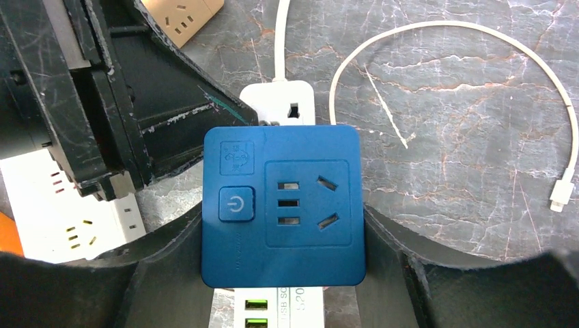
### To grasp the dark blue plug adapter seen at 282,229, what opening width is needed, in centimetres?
Somewhere near 5.8 centimetres.

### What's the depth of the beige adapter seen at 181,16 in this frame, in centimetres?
The beige adapter seen at 181,16 sits about 20.5 centimetres away.

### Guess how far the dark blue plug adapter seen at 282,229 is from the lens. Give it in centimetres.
Around 10.6 centimetres.

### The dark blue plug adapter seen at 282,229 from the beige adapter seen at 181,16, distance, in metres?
Looks like 0.177 metres.

